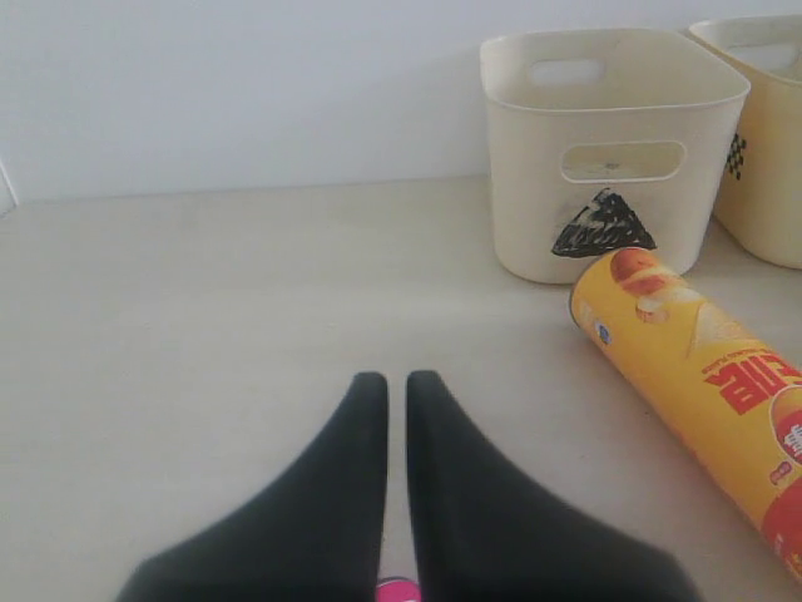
fingertips past the yellow canister after moving the gripper 15 inches forward?
Answer:
yes
For alignment with the gripper, which side of the frame should the triangle bin at pixel (x=614, y=124) be shifted toward?
Answer:
left
is the yellow canister down or up from the triangle bin at pixel (x=614, y=124) in the photo? one word answer
Answer:
down
In the camera image, which side of the yellow canister is the hand on: right or left?
Answer:
left
